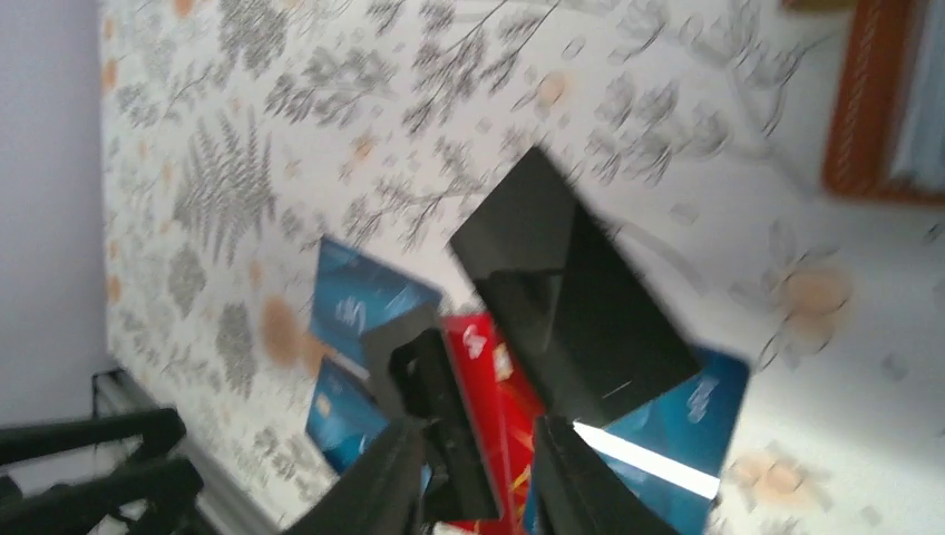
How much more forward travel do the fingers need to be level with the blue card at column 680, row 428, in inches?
Around 1.2 in forward.
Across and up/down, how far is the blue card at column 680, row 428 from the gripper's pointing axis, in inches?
Go 2.1 in right and 1.0 in down.
